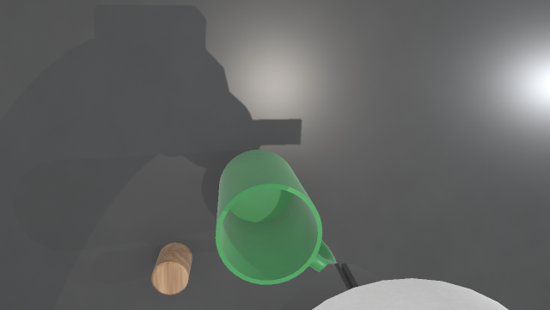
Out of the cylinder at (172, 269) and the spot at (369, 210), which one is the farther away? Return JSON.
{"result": "spot at (369, 210)"}

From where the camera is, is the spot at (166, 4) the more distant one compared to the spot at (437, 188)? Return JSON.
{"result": false}

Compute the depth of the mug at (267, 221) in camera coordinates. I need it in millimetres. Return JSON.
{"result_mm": 363}

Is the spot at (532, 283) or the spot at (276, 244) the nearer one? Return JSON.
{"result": "spot at (276, 244)"}

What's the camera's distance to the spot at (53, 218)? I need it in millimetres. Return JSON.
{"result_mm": 348}

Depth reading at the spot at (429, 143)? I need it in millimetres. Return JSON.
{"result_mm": 371}

